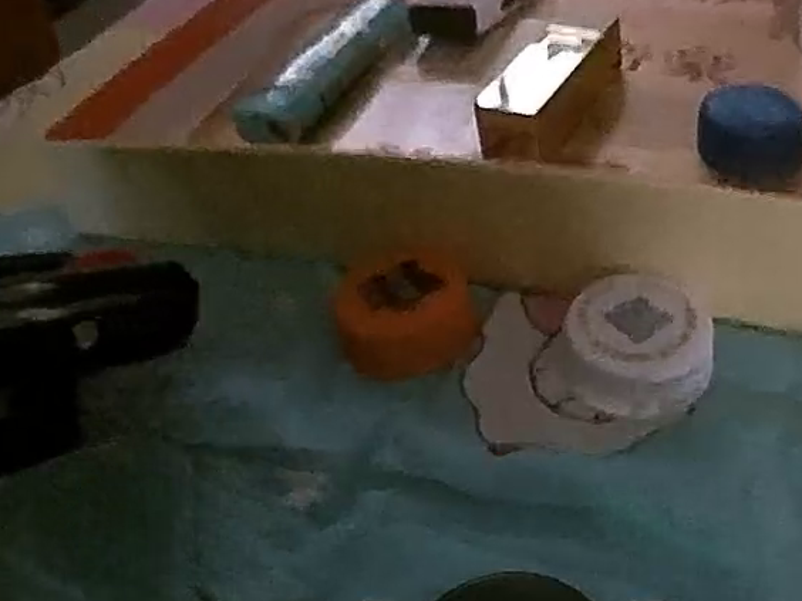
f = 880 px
Prompt: If the orange cap @ x=405, y=310 and the blue cap @ x=752, y=124 swapped places, which way would the orange cap @ x=405, y=310 have to move across the image, right or left?
Response: right

Prompt: Which side of the blue cap @ x=752, y=124, left or right, should a spoon go if it must sit between the blue cap @ x=752, y=124 and the orange cap @ x=405, y=310 in the picture?
Response: left

Prompt: If this photo were flipped upside down, would the blue cap @ x=752, y=124 appear above the orange cap @ x=405, y=310?
Response: no

